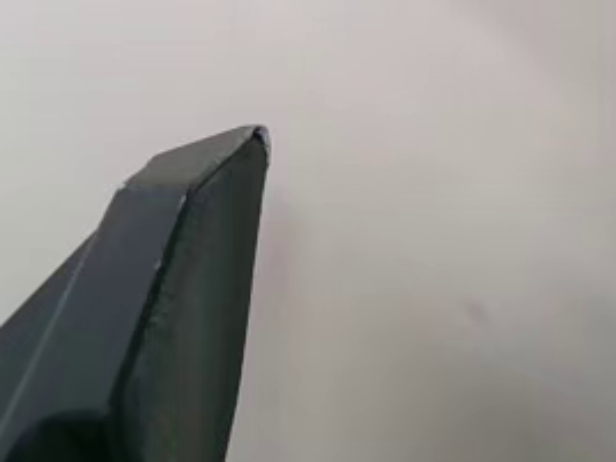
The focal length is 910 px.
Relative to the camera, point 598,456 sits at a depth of 9.4 centimetres.
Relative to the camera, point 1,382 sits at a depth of 6.7 centimetres.
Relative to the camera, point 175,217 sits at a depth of 7.5 centimetres.
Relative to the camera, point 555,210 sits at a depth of 11.0 centimetres.
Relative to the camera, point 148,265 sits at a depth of 7.1 centimetres.
